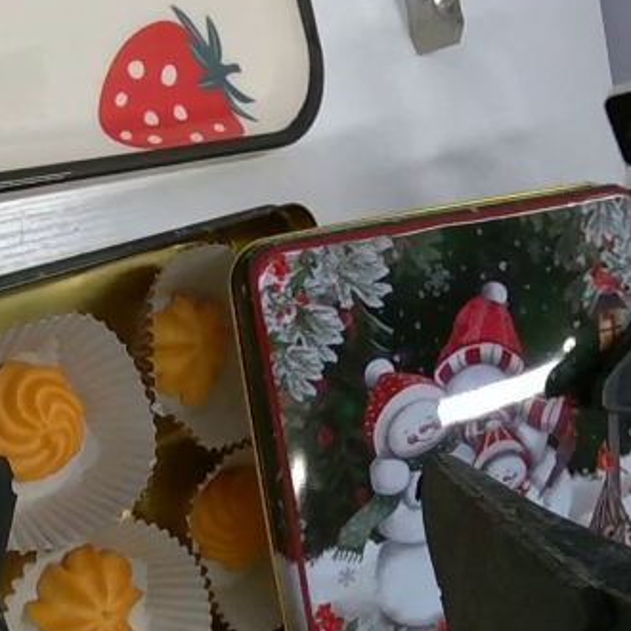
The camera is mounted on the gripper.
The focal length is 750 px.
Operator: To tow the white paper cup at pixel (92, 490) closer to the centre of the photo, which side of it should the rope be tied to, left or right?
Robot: right
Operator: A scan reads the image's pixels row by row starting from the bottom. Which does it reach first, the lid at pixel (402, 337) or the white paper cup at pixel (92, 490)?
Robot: the white paper cup
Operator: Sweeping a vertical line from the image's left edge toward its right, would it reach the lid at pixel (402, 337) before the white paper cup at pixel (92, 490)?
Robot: no
